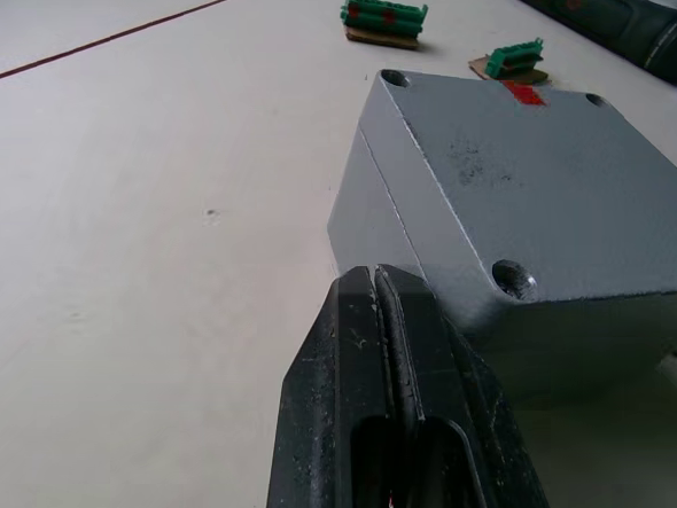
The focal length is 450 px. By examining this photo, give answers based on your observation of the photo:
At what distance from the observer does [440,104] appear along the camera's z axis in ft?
0.356

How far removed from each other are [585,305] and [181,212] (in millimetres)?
115

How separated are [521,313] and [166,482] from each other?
3.13 inches

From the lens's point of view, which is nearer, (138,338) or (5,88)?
(138,338)

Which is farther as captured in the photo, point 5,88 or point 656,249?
point 5,88

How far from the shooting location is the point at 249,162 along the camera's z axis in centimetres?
16.5

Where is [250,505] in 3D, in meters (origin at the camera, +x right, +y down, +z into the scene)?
(-0.019, 0.054, 0.096)

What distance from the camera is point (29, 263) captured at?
0.119 metres

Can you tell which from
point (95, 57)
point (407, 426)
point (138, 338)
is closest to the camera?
point (407, 426)

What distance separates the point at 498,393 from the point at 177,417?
72mm

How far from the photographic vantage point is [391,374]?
0.071 metres

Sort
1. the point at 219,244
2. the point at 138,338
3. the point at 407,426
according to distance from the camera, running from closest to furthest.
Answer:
the point at 407,426
the point at 138,338
the point at 219,244

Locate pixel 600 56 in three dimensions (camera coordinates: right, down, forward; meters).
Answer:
(0.191, -0.144, 0.325)

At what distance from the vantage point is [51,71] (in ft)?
0.568

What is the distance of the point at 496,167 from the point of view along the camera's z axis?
97 mm

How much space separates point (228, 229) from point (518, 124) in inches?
3.48

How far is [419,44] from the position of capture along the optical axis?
0.874ft

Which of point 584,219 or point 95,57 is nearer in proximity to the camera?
point 584,219

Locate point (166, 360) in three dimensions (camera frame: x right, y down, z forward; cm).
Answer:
(-4.3, 2.6, 11.2)

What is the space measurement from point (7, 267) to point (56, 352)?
1.19 inches

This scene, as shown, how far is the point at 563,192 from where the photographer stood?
0.097 metres

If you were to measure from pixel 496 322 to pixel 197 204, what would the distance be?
0.104m

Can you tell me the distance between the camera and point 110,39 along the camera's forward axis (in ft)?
0.644
